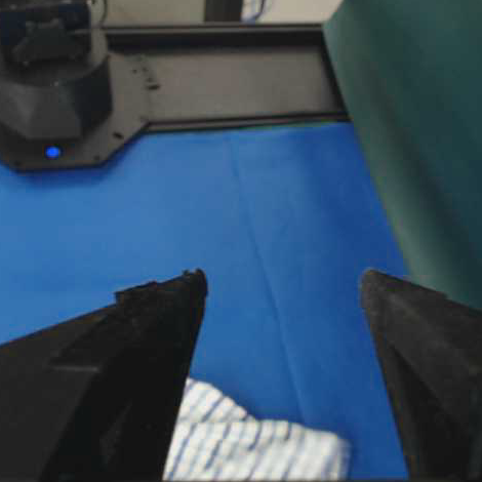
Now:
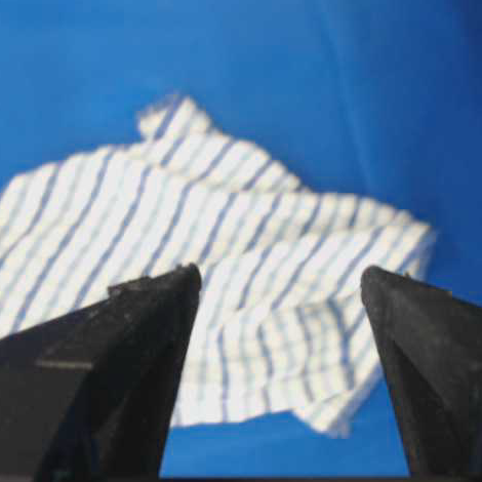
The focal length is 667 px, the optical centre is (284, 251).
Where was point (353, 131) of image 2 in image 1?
[269, 355]
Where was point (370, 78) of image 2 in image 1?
[281, 313]
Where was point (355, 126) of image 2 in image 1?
[270, 351]
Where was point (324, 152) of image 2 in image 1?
[247, 372]
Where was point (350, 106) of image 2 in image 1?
[266, 335]
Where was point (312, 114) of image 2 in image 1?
[237, 343]
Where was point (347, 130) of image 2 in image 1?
[264, 354]
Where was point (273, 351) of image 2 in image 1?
out of view
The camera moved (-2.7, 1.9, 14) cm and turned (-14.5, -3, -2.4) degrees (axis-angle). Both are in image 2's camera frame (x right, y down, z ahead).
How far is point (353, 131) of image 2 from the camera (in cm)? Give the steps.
Same point in image 1: (269, 355)
Lens distortion: small
With the camera's turn undone = (269, 355) rotated by (14.5, 3, 2.4) degrees = (303, 185)
Parallax in y = 185 - 131 = 54 px
Pixels from centre = 185 - 251 = -66 px
Depth = (focal length * move down - pixels from centre * move ahead) / parallax = (667 * 1.9 - (-66) * 14) / 54 = (1267.3 - (-924)) / 54 = 2191.3 / 54 = 40.6 cm
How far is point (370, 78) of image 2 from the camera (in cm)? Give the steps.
Same point in image 1: (281, 313)
Lens distortion: small
With the camera's turn undone = (281, 313) rotated by (14.5, 3, 2.4) degrees = (317, 144)
Parallax in y = 144 - 78 = 66 px
Pixels from centre = 144 - 251 = -107 px
Depth = (focal length * move down - pixels from centre * move ahead) / parallax = (667 * 1.9 - (-107) * 14) / 66 = (1267.3 - (-1498)) / 66 = 2765.3 / 66 = 41.9 cm
